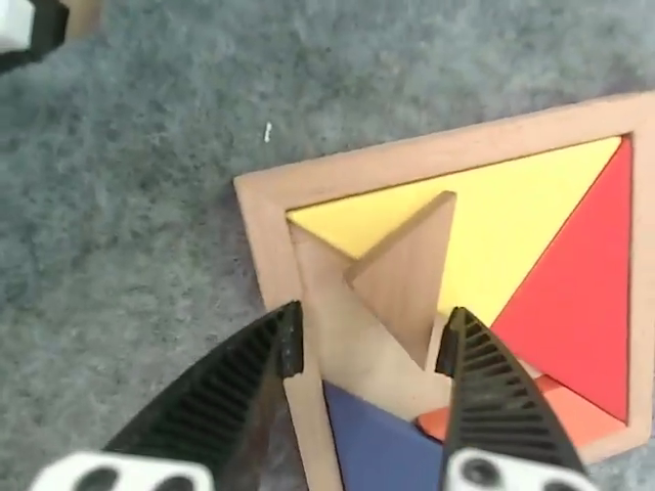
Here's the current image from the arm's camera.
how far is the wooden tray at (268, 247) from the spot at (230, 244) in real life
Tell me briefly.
Straight line: 0.012 meters.
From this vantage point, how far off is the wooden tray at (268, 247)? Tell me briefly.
Roughly 0.121 meters.
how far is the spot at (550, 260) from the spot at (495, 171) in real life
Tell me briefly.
Estimated: 0.035 meters.
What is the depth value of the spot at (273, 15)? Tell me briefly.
Looks like 0.115 meters.
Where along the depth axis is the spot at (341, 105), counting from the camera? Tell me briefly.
Roughly 0.125 meters from the viewpoint.
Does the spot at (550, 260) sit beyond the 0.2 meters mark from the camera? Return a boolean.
false
